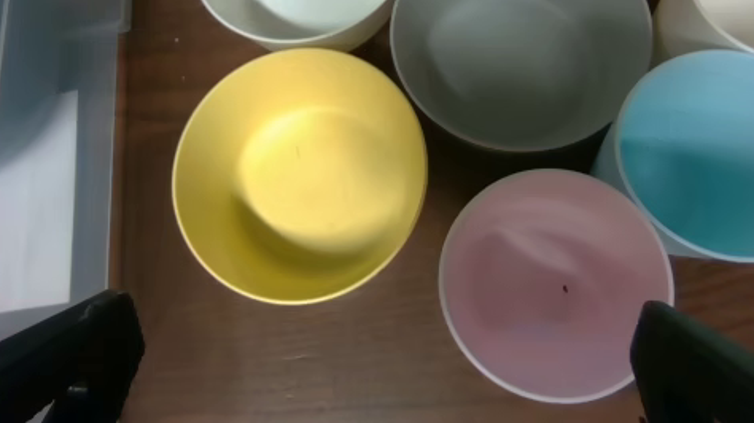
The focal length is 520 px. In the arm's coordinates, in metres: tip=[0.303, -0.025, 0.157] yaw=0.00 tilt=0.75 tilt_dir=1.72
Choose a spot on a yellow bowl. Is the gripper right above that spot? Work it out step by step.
Yellow bowl: at (299, 170)
Going straight down, the gripper lands at: (425, 324)
Error right in the image ≈ -0.066 m
Error up in the image ≈ 0.078 m
Image right, in the arm's axes = (cos(yaw), sin(yaw)) = (cos(0.00), sin(0.00)) = (1.000, 0.000)
Image up, in the arm's axes = (-sin(yaw), cos(yaw)) = (0.000, 1.000)
Move = error right × image right + error up × image up = -0.066 × (1.000, 0.000) + 0.078 × (0.000, 1.000) = (-0.066, 0.078) m
Target = tip + move = (0.303, -0.025) + (-0.066, 0.078) = (0.237, 0.053) m
Distance to move = √((-0.066)² + 0.078²) = 0.102 m
Lined up (within 0.02 m)? 0.102 ≥ 0.02, so no
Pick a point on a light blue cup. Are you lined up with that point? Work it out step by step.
Light blue cup: at (727, 155)
Going straight down, the gripper lands at: (425, 324)
Error right in the image ≈ 0.138 m
Error up in the image ≈ 0.073 m
Image right, in the arm's axes = (cos(yaw), sin(yaw)) = (cos(0.00), sin(0.00)) = (1.000, 0.000)
Image up, in the arm's axes = (-sin(yaw), cos(yaw)) = (0.000, 1.000)
Move = error right × image right + error up × image up = 0.138 × (1.000, 0.000) + 0.073 × (0.000, 1.000) = (0.138, 0.073) m
Target = tip + move = (0.303, -0.025) + (0.138, 0.073) = (0.441, 0.048) m
Distance to move = √(0.138² + 0.073²) = 0.156 m
Lined up (within 0.02 m)? 0.156 ≥ 0.02, so no
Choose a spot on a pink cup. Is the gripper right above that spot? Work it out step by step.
Pink cup: at (554, 264)
Going straight down, the gripper lands at: (425, 324)
Error right in the image ≈ 0.063 m
Error up in the image ≈ 0.028 m
Image right, in the arm's axes = (cos(yaw), sin(yaw)) = (cos(0.00), sin(0.00)) = (1.000, 0.000)
Image up, in the arm's axes = (-sin(yaw), cos(yaw)) = (0.000, 1.000)
Move = error right × image right + error up × image up = 0.063 × (1.000, 0.000) + 0.028 × (0.000, 1.000) = (0.063, 0.028) m
Target = tip + move = (0.303, -0.025) + (0.063, 0.028) = (0.366, 0.003) m
Distance to move = √(0.063² + 0.028²) = 0.069 m
Lined up (within 0.02 m)? 0.069 ≥ 0.02, so no
